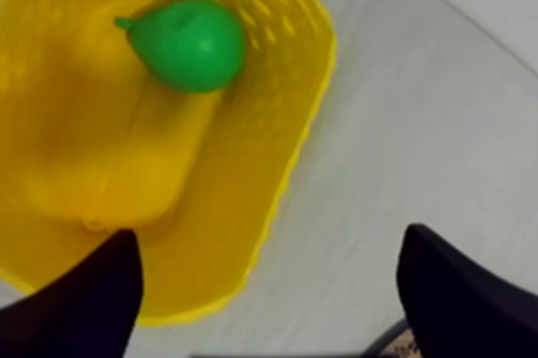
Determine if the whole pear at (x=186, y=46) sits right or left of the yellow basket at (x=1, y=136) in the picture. right
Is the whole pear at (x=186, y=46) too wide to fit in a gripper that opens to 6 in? no
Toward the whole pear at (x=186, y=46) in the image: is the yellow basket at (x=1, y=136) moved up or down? up
